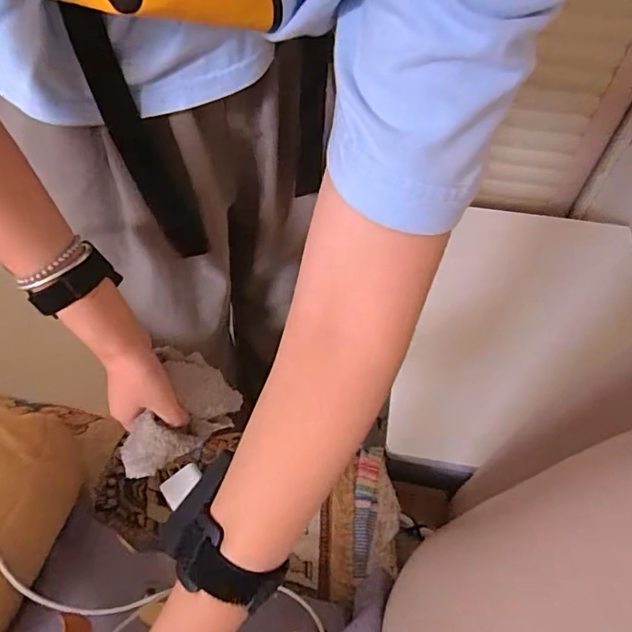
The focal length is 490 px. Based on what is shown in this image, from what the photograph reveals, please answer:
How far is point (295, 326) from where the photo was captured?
24.8 centimetres

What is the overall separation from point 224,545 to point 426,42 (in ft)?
0.798

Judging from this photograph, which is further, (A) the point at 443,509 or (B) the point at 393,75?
(A) the point at 443,509

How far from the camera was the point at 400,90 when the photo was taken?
177mm

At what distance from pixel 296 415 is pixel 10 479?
32.7 cm

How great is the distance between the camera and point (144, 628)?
0.420 meters

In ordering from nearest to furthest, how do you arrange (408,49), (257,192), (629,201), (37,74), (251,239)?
(408,49), (37,74), (257,192), (251,239), (629,201)

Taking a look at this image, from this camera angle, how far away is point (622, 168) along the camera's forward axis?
0.904 metres

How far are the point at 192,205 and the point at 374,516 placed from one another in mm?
380

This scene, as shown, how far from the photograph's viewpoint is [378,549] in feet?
1.685

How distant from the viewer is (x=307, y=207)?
610 millimetres

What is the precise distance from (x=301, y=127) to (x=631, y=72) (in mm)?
676

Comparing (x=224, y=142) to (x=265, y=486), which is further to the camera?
(x=224, y=142)

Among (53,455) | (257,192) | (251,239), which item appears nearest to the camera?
(53,455)

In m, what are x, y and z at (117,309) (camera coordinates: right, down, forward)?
(-0.162, -0.005, 0.399)

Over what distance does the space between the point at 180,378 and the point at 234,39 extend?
29.9 cm

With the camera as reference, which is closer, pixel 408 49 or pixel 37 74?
pixel 408 49

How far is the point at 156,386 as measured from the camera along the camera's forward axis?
420mm

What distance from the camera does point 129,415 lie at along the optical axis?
438 millimetres

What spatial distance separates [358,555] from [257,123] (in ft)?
1.469

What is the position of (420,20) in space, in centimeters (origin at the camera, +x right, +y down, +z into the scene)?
(3.5, -10.0, 16.5)

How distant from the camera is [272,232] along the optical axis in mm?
605

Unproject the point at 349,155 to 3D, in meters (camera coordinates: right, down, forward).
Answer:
(0.013, -0.064, 0.197)
